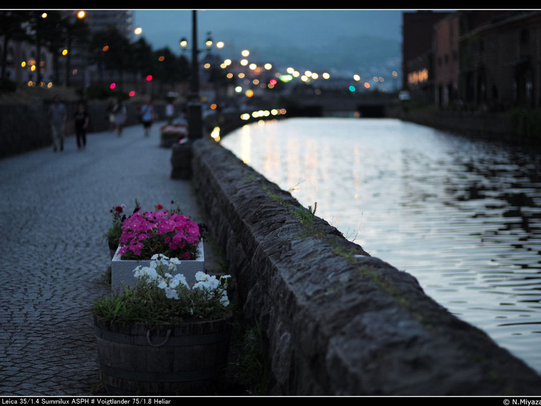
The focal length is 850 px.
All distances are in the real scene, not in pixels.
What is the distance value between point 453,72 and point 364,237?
6630 cm

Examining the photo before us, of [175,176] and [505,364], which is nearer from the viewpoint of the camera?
[505,364]

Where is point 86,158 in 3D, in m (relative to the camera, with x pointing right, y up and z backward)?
(-5.83, 1.42, -26.79)

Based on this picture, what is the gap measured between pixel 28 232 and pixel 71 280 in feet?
11.8

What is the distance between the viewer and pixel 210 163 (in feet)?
48.9

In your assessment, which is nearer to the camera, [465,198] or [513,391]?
[513,391]

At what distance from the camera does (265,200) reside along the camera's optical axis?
792cm

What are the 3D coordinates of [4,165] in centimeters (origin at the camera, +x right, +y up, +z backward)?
(-754, 105, -2387)

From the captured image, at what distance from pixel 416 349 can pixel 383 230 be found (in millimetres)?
11299

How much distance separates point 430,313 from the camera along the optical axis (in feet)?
12.1

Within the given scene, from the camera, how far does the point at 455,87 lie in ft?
249

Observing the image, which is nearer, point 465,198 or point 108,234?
point 108,234

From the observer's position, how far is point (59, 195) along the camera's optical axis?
16.9 metres

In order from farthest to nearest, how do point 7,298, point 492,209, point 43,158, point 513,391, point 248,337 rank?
point 43,158
point 492,209
point 7,298
point 248,337
point 513,391

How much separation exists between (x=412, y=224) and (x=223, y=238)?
20.7ft

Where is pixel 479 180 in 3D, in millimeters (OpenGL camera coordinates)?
(5997, 645, -24313)

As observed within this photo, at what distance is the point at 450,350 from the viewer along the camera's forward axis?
3212 millimetres

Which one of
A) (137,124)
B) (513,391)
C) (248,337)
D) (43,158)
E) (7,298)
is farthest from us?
(137,124)

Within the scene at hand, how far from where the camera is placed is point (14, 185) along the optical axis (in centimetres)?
1879

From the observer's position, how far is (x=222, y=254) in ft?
31.6

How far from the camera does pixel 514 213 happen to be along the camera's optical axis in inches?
672

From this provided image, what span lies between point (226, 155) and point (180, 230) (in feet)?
28.2

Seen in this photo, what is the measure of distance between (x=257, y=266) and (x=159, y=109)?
7346 cm
